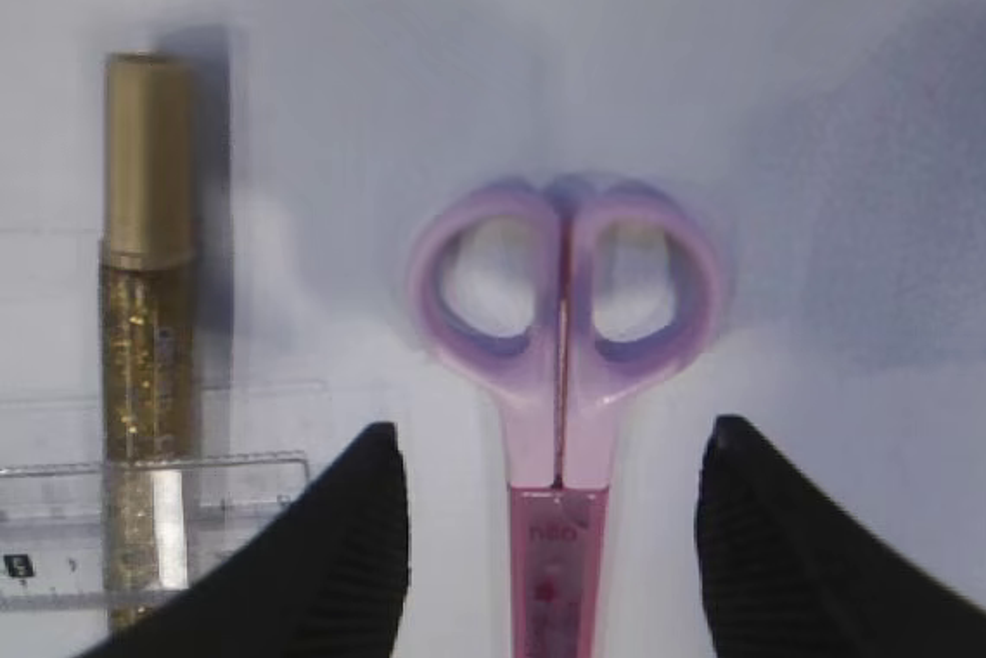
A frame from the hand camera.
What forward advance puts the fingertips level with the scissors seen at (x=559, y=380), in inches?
1.2 in
